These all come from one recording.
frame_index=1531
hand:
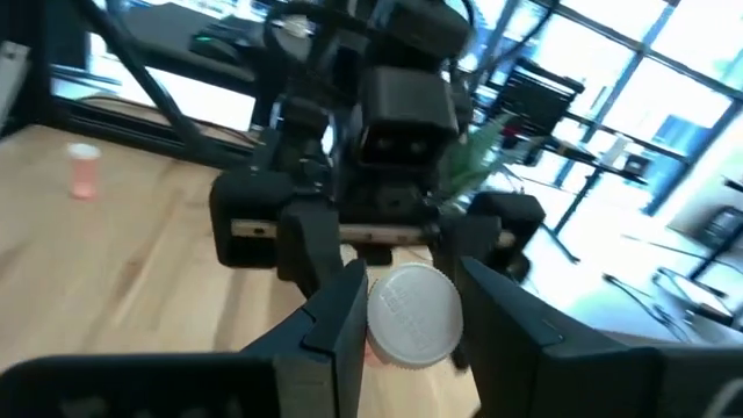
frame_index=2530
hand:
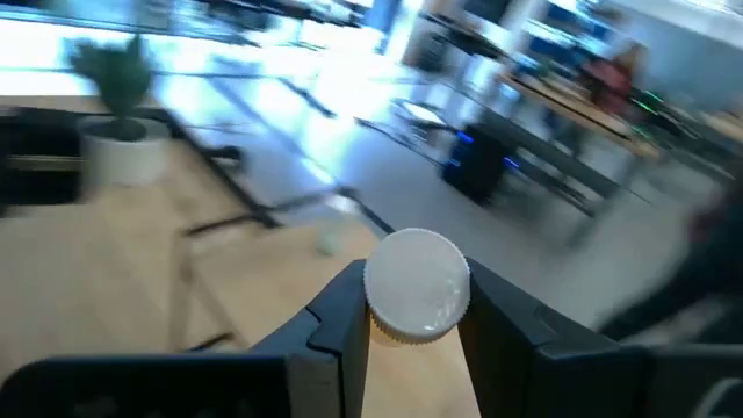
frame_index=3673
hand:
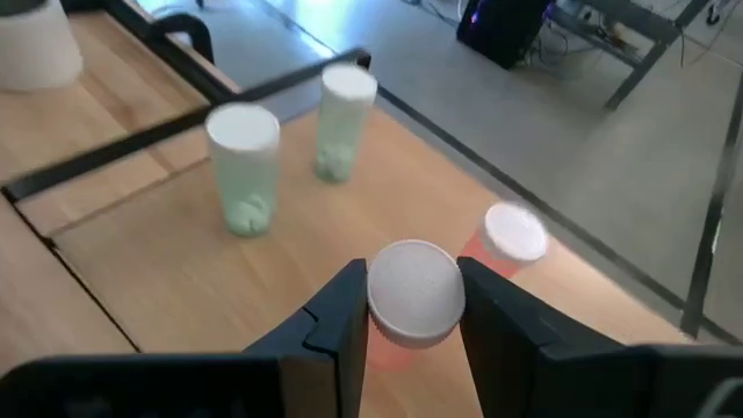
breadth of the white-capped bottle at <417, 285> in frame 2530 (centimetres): 2.5
